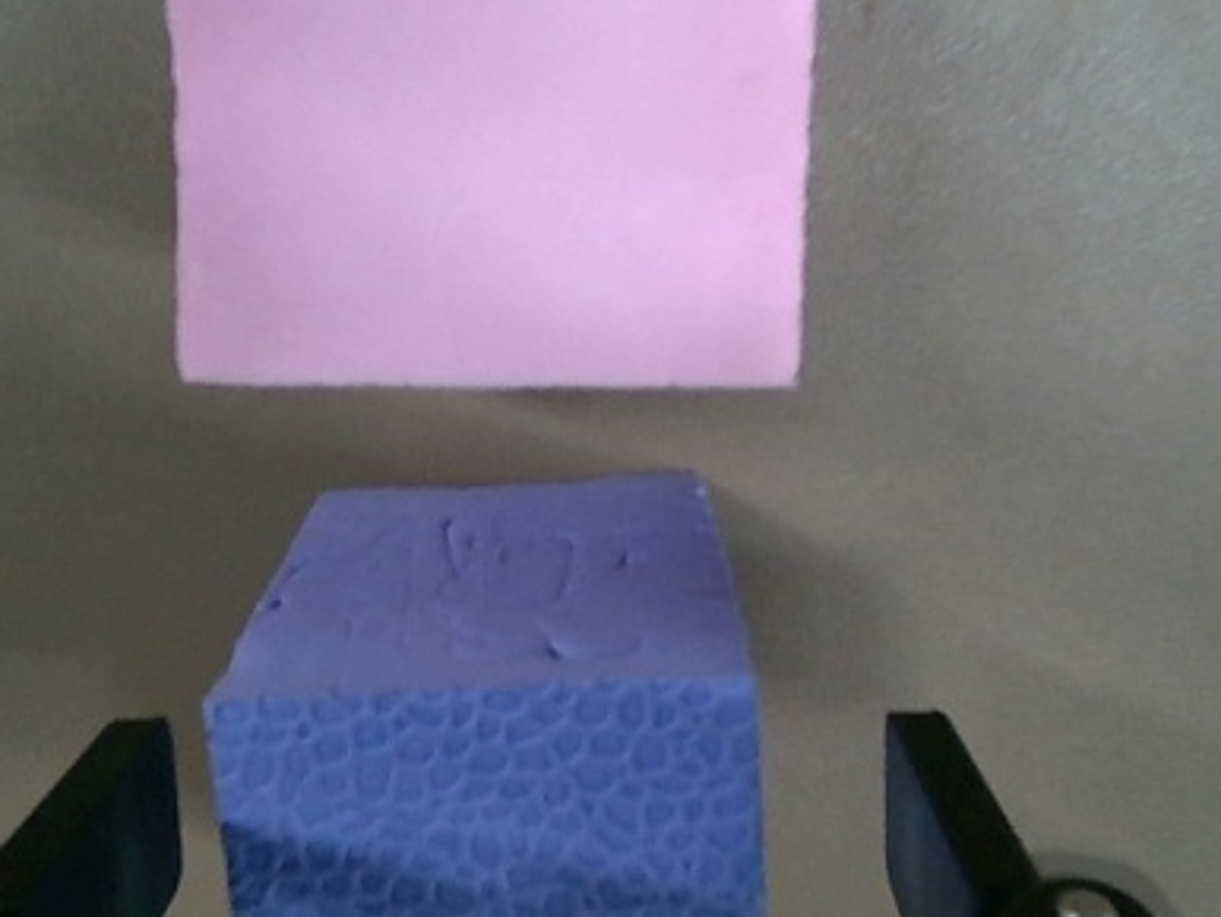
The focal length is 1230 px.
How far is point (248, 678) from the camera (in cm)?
12.8
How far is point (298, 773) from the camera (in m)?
0.12
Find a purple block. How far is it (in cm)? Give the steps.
Pixel: (485, 703)
Endpoints: (215, 776), (756, 756)
Size in the image = √((756 − 215)² + (776 − 756)²) = 541 px
Physical size ≈ 5.5 cm
Distance = focal length × physical size / size in the image = 1230 × 5.5 / 541 = 12.5 cm
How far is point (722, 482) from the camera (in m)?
0.19
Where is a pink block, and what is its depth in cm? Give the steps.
Pixel: (491, 14)
Endpoints: (175, 77), (808, 77)
Size in the image = 808 − 175 = 633 px
Physical size ≈ 6.0 cm
Distance = focal length × physical size / size in the image = 1230 × 6.0 / 633 = 11.7 cm
